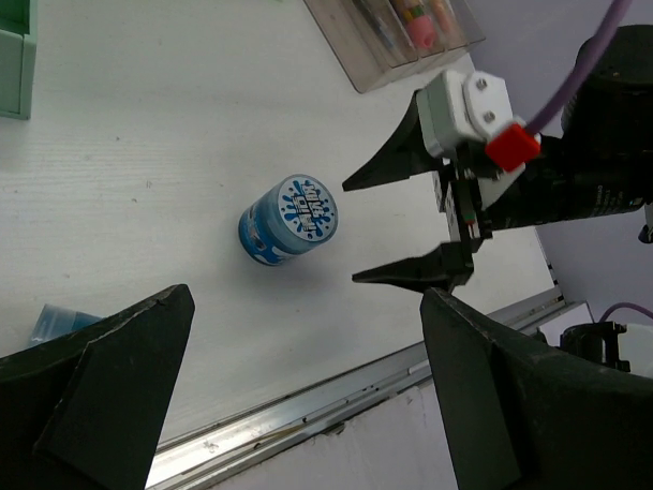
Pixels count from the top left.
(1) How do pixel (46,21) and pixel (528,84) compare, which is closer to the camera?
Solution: Pixel (46,21)
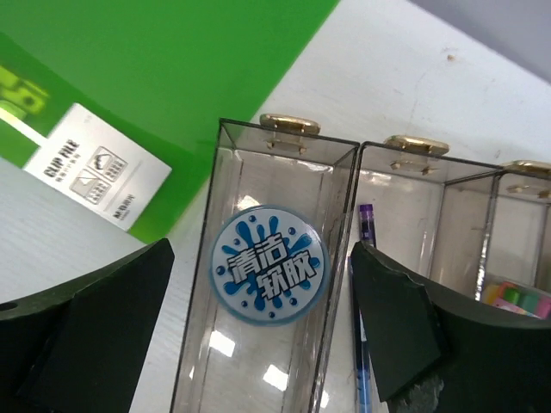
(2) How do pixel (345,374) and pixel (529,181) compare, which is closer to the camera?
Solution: Pixel (529,181)
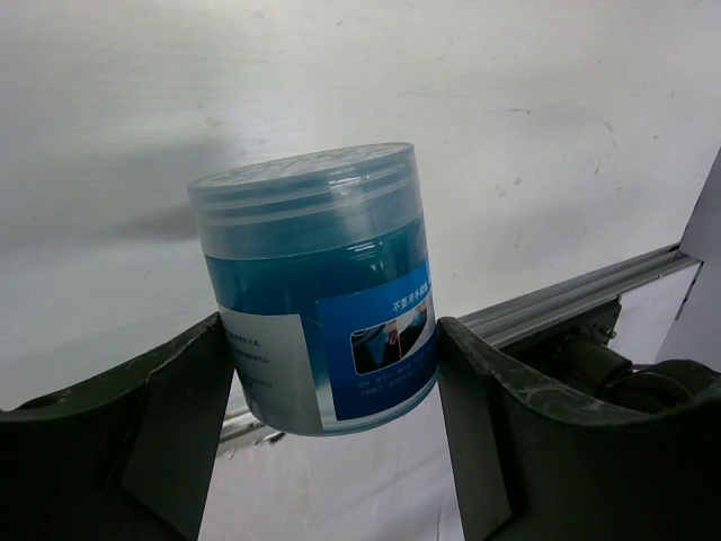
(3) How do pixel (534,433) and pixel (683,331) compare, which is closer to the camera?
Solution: Pixel (534,433)
